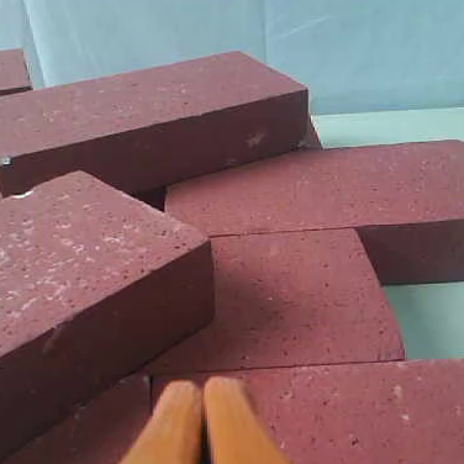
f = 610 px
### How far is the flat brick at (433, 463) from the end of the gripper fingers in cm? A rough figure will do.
16

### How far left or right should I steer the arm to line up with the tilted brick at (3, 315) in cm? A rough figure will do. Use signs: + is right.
-8

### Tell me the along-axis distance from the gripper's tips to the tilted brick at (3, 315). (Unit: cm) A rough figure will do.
13

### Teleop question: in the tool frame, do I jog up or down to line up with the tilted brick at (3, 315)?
down

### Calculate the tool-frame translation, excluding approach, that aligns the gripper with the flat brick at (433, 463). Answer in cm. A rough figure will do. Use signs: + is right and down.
(9, 9)

